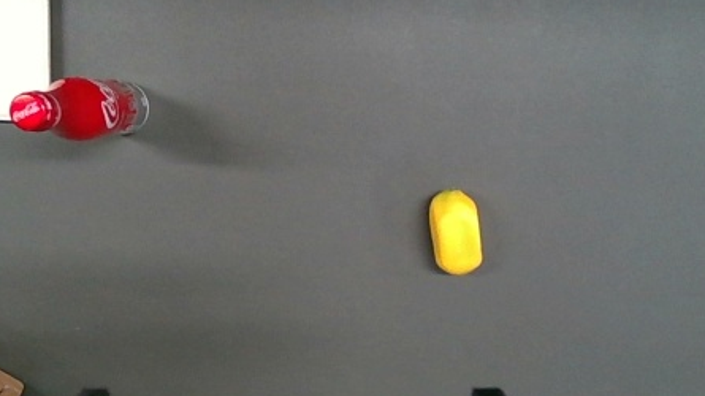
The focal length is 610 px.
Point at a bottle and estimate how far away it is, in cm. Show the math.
Location: (78, 108)
Edges: (79, 76), (79, 140)
Size in the image = 140 - 76 = 64 px
Real size: about 5.1 cm
Distance from the camera = focal length * real size / size in the image = 610 * 5.1 / 64 = 48.6 cm
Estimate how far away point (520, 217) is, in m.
0.609
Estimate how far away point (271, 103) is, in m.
0.597
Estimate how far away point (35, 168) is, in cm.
60.9
